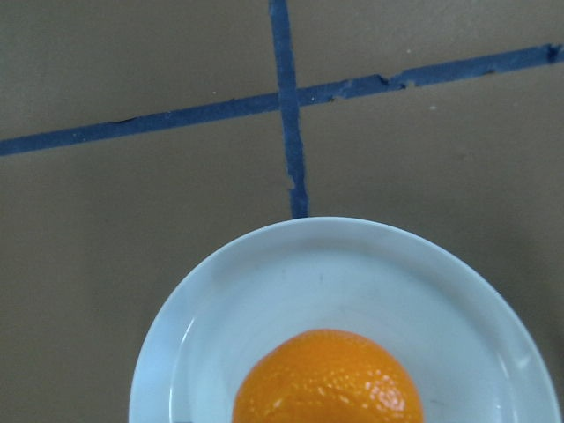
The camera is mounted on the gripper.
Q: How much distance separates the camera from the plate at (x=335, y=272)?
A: ~19.9 cm
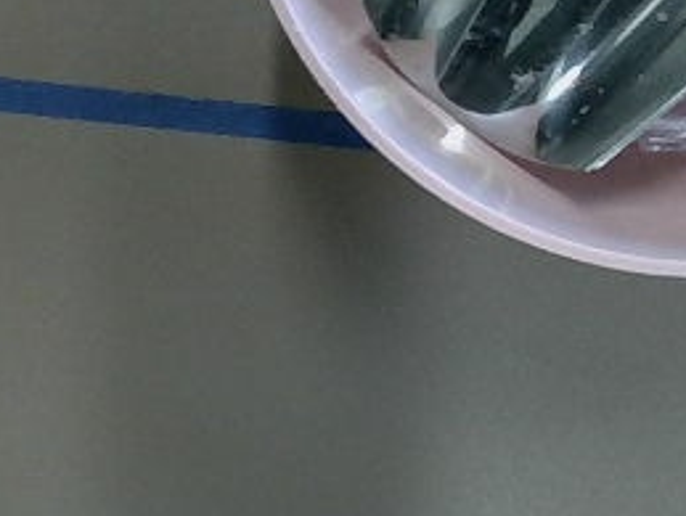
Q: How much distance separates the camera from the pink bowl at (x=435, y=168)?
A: ~26.3 cm
